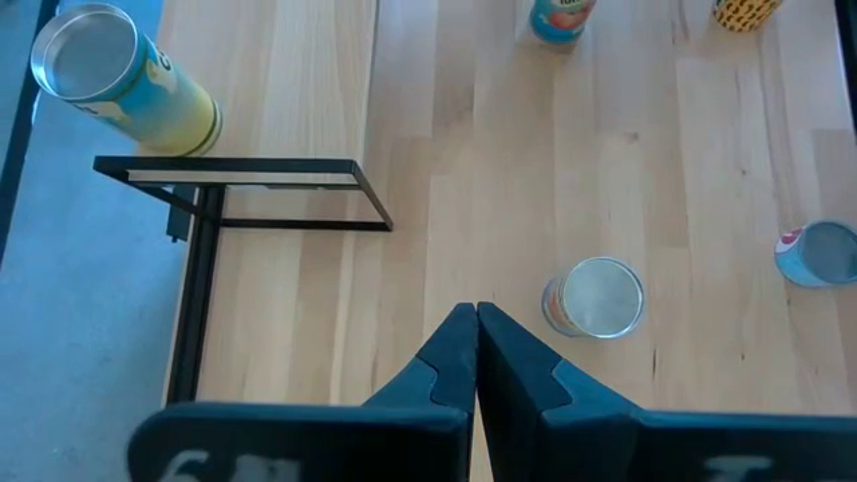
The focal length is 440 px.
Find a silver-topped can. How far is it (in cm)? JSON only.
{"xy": [99, 66], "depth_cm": 27.1}
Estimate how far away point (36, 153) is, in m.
1.52
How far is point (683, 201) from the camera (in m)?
0.47
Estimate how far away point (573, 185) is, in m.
0.48
